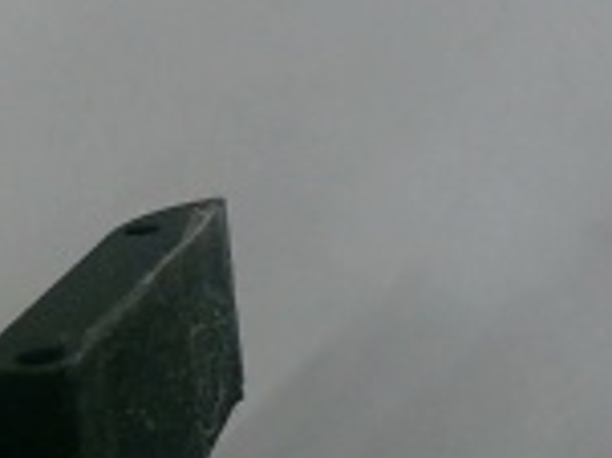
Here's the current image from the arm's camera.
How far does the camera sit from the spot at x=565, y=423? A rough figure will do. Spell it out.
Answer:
thirteen centimetres
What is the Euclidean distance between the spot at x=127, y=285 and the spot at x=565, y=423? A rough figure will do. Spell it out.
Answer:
seven centimetres
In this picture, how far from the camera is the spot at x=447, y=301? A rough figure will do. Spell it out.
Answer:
fourteen centimetres
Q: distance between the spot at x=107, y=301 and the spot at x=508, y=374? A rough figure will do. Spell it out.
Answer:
seven centimetres
